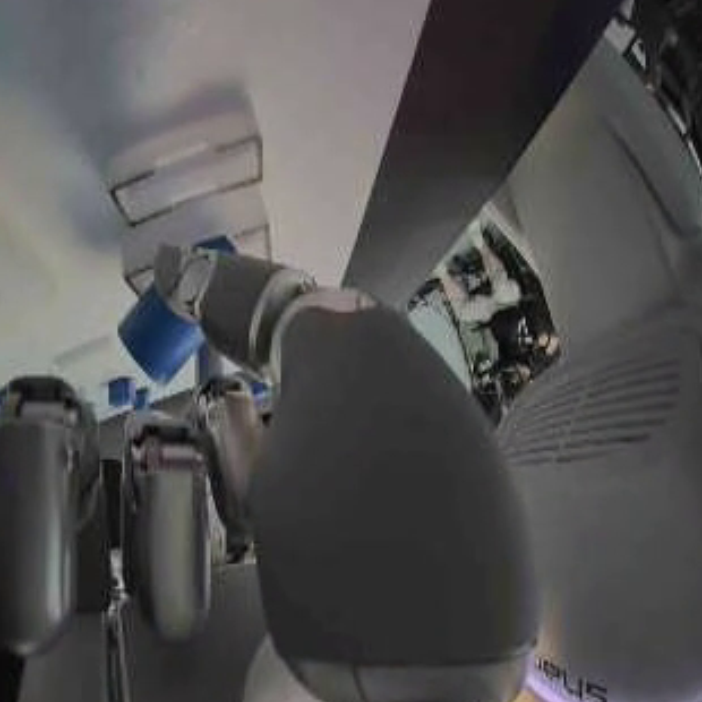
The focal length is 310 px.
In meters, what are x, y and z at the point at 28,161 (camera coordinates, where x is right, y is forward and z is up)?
(-0.102, 0.056, 0.056)

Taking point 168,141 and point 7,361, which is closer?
point 168,141

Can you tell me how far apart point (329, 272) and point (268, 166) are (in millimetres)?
114

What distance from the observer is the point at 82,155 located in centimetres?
7.0

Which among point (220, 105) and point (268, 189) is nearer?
point (220, 105)

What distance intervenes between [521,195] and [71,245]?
37.3cm

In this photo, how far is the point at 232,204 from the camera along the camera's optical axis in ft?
0.374

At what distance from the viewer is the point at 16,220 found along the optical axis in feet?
0.216

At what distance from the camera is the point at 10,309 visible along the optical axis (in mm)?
90

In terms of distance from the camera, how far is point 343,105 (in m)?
0.114

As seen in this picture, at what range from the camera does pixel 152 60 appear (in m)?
0.063

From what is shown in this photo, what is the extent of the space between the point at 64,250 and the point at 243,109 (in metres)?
0.094

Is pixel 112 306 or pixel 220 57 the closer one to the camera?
pixel 220 57

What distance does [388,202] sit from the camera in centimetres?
19.1

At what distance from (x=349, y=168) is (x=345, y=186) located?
12 millimetres

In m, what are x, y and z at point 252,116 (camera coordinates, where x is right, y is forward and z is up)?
(-0.033, 0.099, 0.072)

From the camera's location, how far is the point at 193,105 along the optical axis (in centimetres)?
8.3
